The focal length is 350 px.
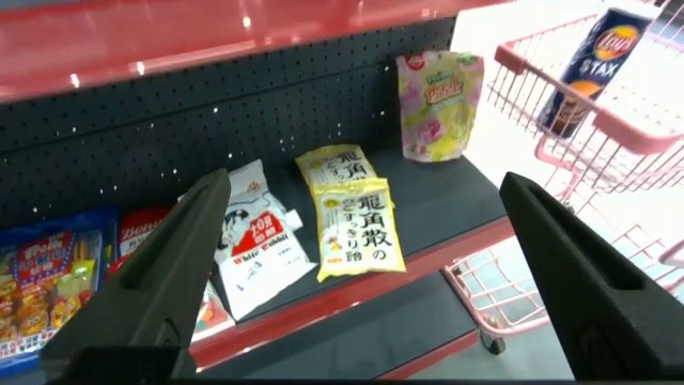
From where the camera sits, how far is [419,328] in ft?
2.85

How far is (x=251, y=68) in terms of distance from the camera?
55.1cm

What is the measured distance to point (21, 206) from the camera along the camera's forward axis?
541 millimetres

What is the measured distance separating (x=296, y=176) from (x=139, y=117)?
27.6 cm

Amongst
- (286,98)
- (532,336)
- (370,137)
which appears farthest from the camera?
(532,336)

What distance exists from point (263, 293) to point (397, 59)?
45.4cm

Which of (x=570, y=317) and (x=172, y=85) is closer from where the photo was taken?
(x=570, y=317)

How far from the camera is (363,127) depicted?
2.367ft

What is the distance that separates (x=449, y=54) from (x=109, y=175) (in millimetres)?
621

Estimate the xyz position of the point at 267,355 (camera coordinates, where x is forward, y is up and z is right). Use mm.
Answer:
(820, -360, -175)

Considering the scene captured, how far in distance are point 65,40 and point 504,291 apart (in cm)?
115.4

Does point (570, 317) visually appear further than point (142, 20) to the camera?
No

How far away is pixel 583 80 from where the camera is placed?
1.762 feet

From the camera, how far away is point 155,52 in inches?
7.83

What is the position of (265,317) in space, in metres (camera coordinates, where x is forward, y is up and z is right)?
(0.493, -0.162, -0.108)

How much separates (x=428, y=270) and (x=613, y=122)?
32.7 centimetres

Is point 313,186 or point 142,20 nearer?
point 142,20

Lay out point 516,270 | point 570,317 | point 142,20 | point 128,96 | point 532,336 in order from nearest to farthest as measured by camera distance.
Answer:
1. point 570,317
2. point 142,20
3. point 128,96
4. point 532,336
5. point 516,270

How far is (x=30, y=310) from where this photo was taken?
1.527ft

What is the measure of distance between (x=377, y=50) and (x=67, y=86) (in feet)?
1.72

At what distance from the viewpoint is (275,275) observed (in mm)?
510

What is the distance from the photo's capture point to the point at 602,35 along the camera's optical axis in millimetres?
498

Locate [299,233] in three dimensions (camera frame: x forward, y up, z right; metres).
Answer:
(0.576, -0.053, -0.070)
